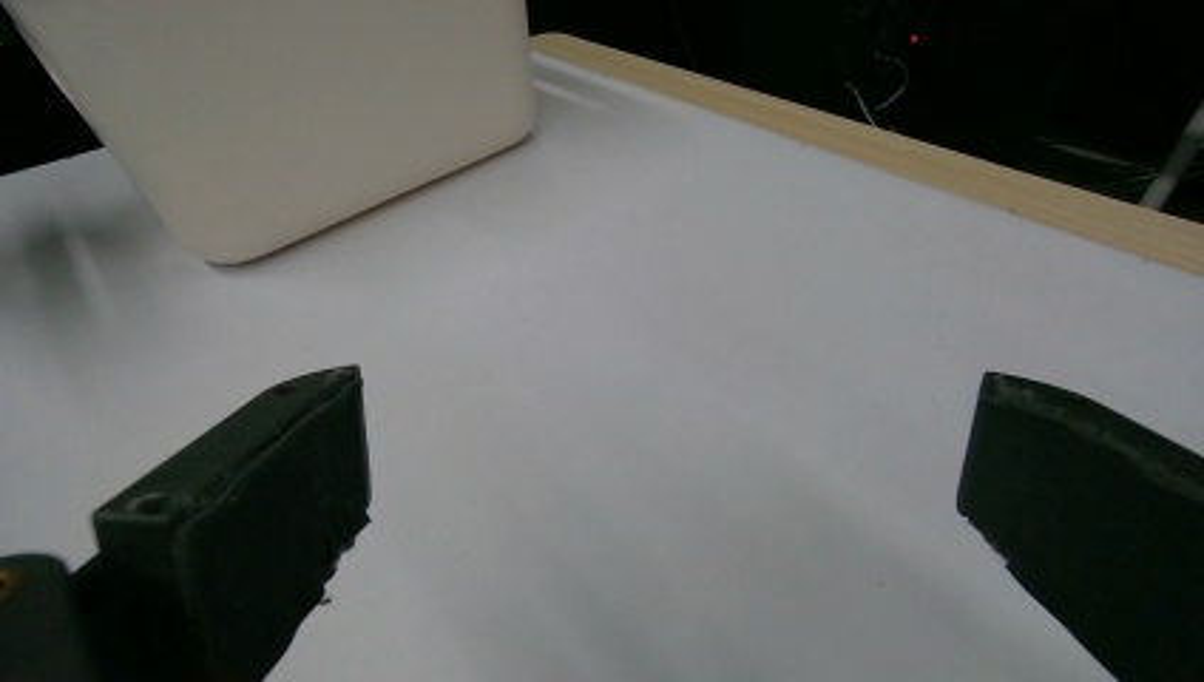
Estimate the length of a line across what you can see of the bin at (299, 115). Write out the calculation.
True size ~ 24.3 cm
Edges: (95, 133), (532, 133)
Size in the image = 532 - 95 = 437 px
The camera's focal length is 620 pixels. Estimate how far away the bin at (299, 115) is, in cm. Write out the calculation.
Distance = focal length * true size / size in the image = 620 * 24.3 / 437 = 34.5 cm
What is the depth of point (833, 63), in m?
1.441
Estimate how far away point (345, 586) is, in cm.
20.8
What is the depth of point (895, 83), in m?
1.420
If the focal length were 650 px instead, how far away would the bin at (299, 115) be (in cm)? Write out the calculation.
Distance = focal length * true size / size in the image = 650 * 24.3 / 437 = 36.1 cm
